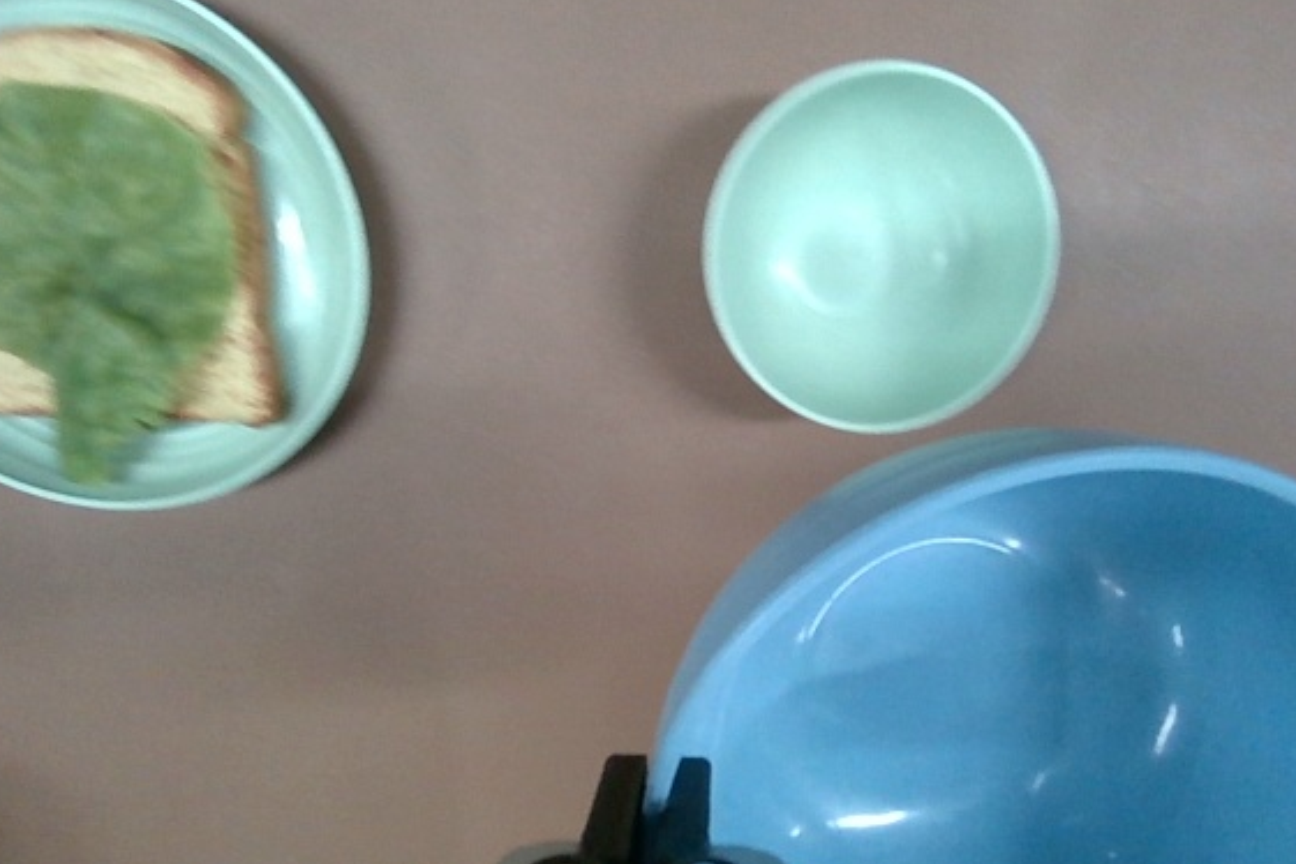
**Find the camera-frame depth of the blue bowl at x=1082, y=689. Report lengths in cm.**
About 19.5 centimeters

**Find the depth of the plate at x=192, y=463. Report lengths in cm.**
About 36.9 centimeters

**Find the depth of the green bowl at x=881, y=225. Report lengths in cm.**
About 37.5 centimeters

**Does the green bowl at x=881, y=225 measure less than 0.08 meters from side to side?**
Nope

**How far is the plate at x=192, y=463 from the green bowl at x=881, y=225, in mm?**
About 303 millimeters

